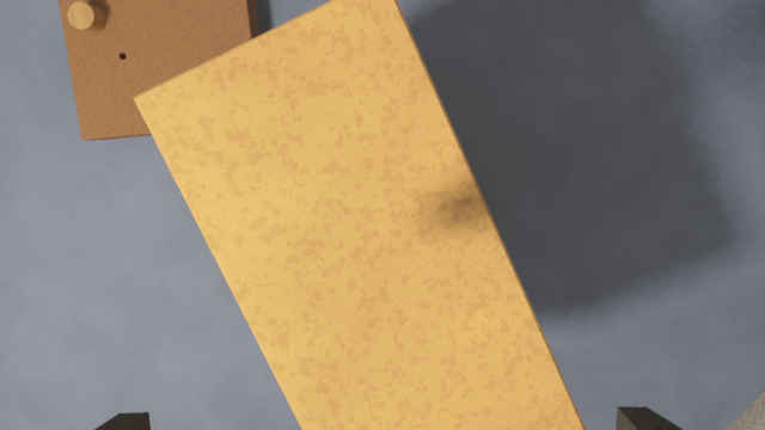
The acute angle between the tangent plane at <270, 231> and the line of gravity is 90°.
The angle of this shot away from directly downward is 8°.
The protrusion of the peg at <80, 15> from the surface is 1.5cm.
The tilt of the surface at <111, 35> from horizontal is 0°.
